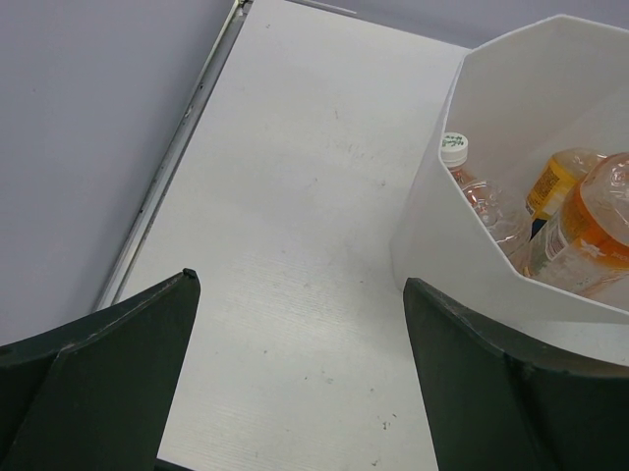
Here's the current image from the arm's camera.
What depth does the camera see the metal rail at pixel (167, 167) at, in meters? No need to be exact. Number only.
0.56
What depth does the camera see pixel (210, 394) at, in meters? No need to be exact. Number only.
0.46
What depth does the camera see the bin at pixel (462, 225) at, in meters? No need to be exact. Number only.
0.25
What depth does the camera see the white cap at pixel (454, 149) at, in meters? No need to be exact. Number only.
0.31
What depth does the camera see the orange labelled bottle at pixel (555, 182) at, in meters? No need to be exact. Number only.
0.34
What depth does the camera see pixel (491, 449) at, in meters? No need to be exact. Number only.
0.08
